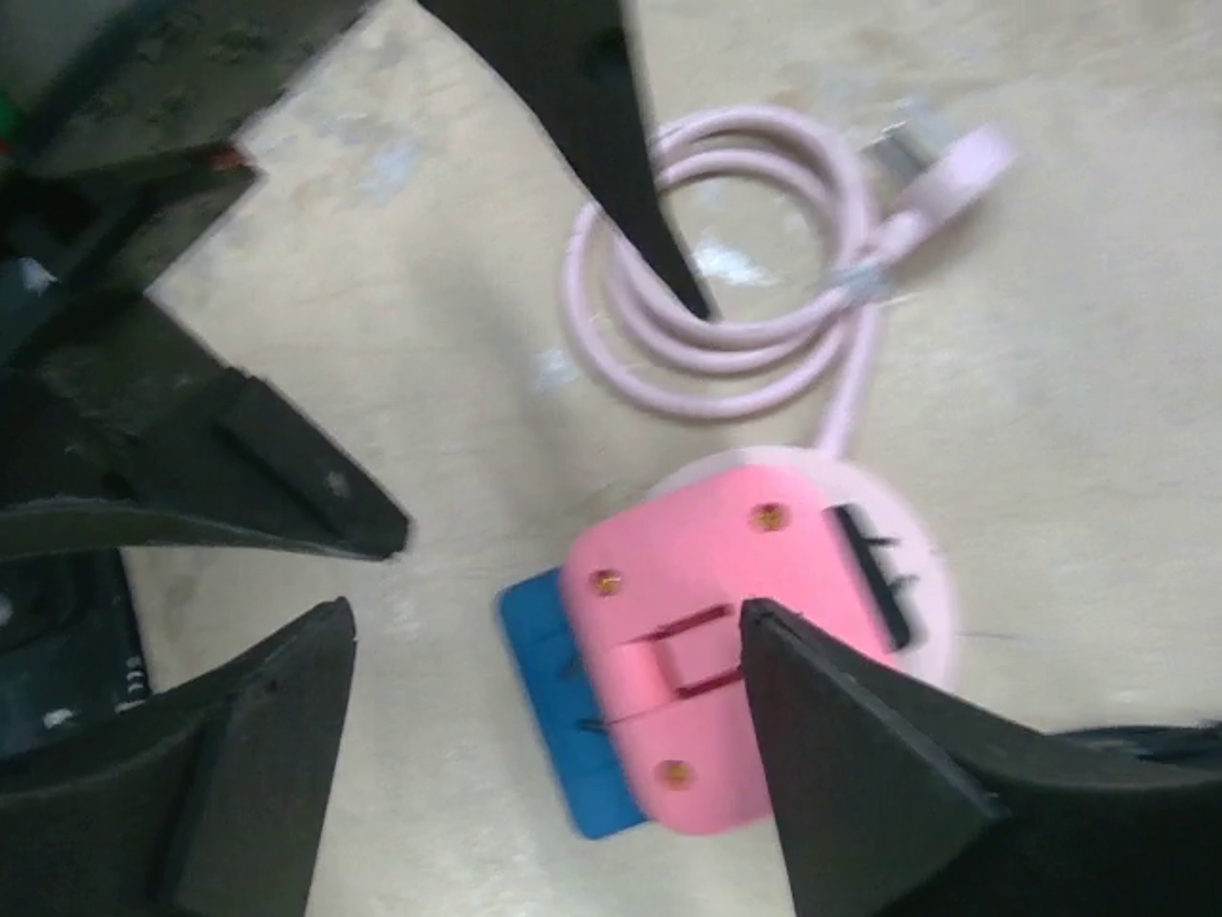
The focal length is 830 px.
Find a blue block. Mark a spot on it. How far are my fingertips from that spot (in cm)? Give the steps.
Where the fingertips would meet: pixel (547, 617), depth ≈ 14.8 cm
Blue block: pixel (533, 619), depth ≈ 18.9 cm
Ahead = object depth - fingertip depth = 18.9 - 14.8 = 4.1 cm
Right of the fingertips ≈ -0.4 cm
Down from the fingertips ≈ 0.8 cm
Total distance = √(ahead² + right² + down²) = √(4.1² + (-0.4)² + 0.8²) = 4.2 cm
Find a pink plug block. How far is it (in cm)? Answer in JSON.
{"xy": [724, 543], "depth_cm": 16.4}
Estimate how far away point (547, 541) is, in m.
0.281
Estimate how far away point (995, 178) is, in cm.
27.1
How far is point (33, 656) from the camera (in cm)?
31.3
